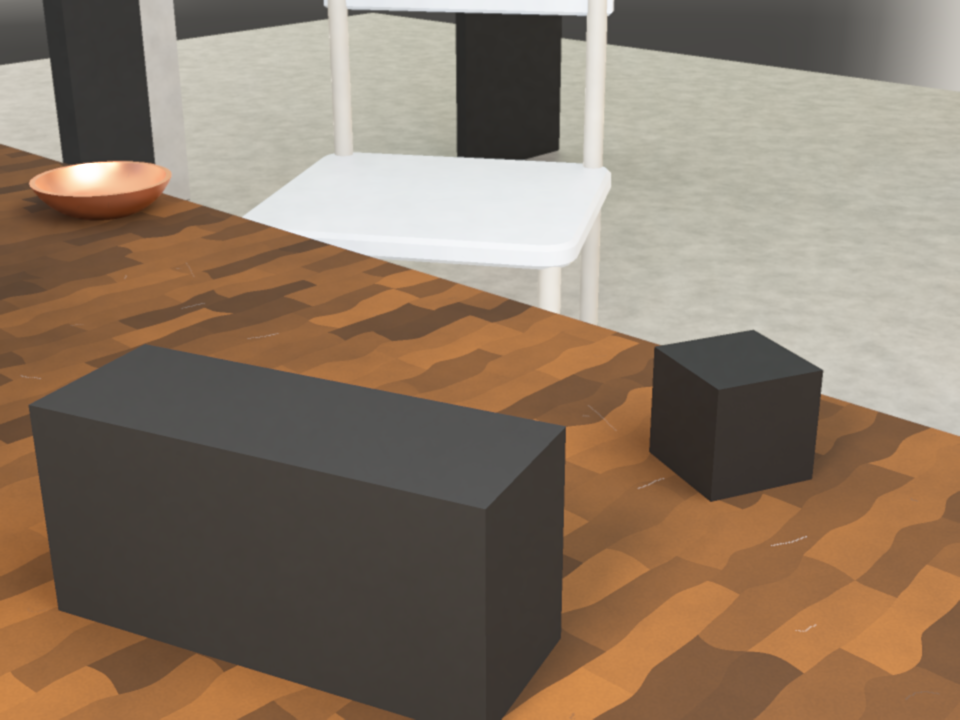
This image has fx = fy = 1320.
The straight-line distance between the bowl at (101,183) and the block at (308,528) is 50.6cm.
The distance between the lens and the spot at (136,466) is 33.9cm.
distance from the spot at (77,539) to the spot at (177,396) is roughly 4.9cm
